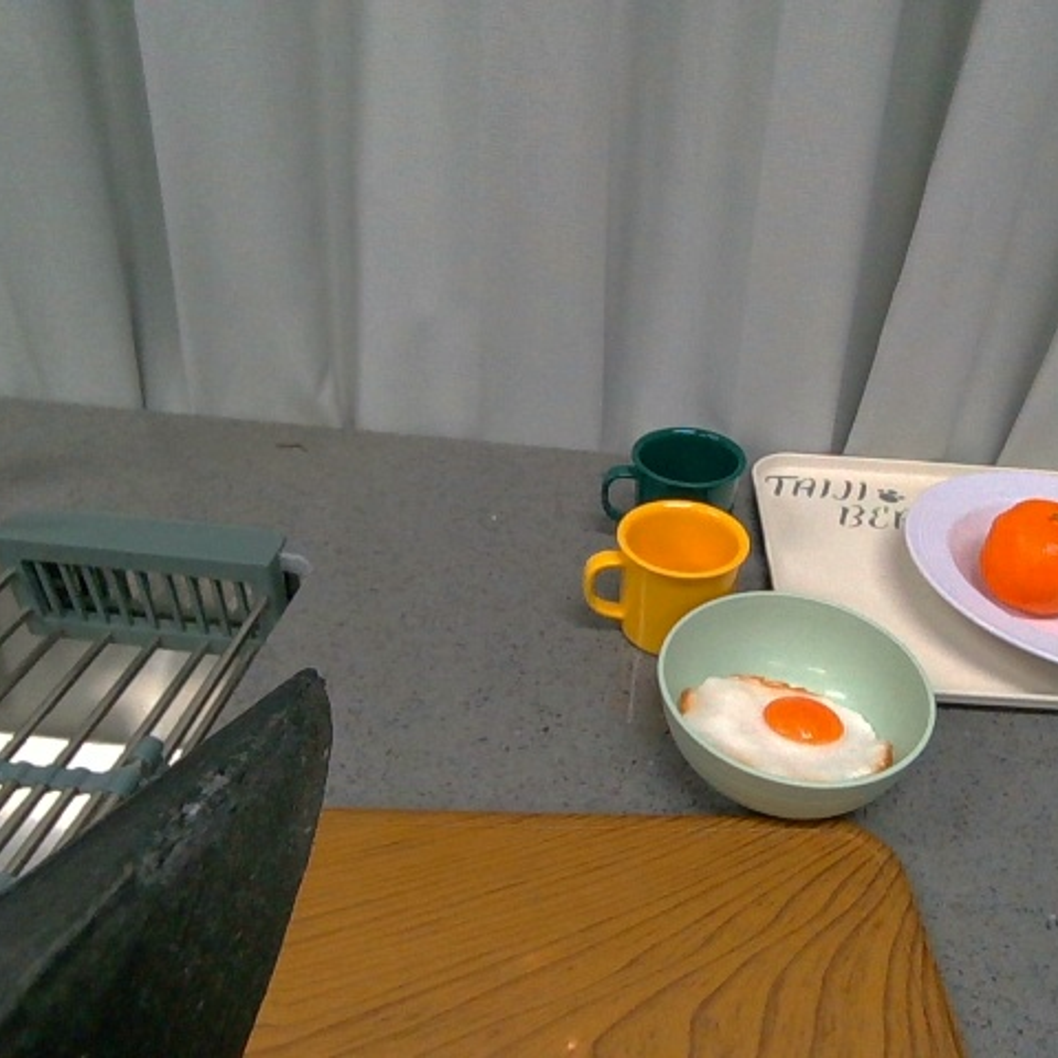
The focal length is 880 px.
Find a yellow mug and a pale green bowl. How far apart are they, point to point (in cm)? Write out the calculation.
Yellow mug: pixel (673, 571), depth: about 48.9 cm
Pale green bowl: pixel (796, 702), depth: about 46.4 cm
Offset in the image plane: about 9.3 cm
Depth offset = 48.9 - 46.4 = 2.5 cm
Total distance = sqrt(offset in the image plane^2 + depth offset^2) = sqrt(9.3^2 + 2.5^2) = 9.6 cm
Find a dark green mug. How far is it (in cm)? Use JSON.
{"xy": [688, 472], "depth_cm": 61.8}
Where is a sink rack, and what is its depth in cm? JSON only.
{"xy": [62, 684], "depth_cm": 54.0}
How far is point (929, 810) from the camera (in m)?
0.44
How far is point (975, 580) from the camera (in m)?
0.59
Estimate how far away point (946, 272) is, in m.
0.62
